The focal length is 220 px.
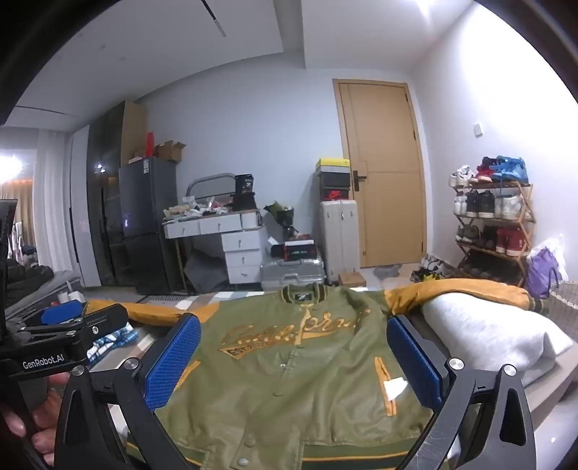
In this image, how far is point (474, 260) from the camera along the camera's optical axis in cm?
121.1

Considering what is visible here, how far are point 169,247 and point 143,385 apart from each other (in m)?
2.180

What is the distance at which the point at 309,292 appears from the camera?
74.5 centimetres

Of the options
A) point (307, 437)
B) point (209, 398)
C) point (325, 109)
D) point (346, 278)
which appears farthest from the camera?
point (325, 109)

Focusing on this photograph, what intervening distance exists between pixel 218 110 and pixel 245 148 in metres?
0.573

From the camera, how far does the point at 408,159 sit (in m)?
2.012

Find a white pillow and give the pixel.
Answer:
[487,336]

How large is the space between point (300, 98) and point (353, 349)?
7.666 ft

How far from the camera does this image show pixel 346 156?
80.66 inches

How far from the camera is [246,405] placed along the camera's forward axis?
283mm

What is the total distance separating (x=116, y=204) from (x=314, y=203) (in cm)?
211.6

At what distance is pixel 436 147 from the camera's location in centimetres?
174.6

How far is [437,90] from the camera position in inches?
55.56

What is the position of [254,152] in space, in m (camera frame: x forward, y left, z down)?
(2.059, 0.401, -0.958)

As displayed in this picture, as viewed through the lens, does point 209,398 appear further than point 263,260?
No

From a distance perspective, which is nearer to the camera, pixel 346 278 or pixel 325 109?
pixel 346 278

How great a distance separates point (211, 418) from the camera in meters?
0.247

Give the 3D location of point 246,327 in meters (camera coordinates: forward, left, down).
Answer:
(0.557, 0.128, 0.205)
